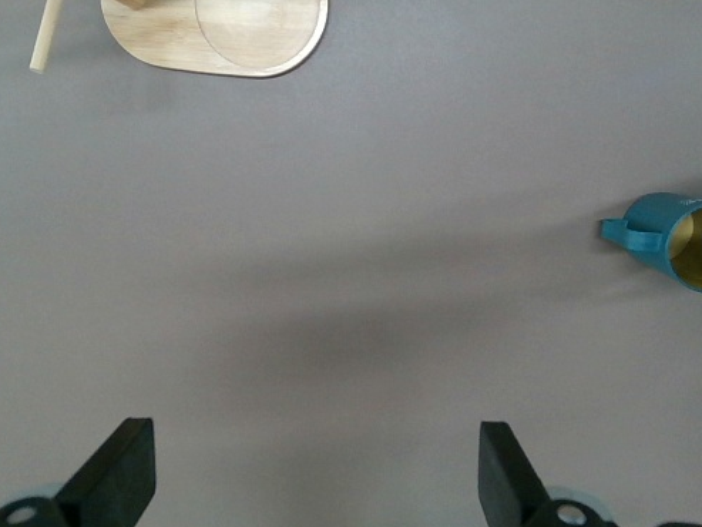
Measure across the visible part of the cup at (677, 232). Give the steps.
Physical span ≈ 7.0 cm
Opposite edges: (658, 268), (696, 198)
Span in the image = √((696 - 658)² + (268 - 198)²) = 80 px
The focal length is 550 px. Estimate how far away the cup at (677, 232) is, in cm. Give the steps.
Depth = focal length × physical span / span in the image = 550 × 7.0 / 80 = 48.1 cm
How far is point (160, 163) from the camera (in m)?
0.564
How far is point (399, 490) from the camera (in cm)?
62.4
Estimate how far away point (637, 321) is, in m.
0.583
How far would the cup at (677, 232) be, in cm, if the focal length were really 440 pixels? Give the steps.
Depth = focal length × physical span / span in the image = 440 × 7.0 / 80 = 38.5 cm
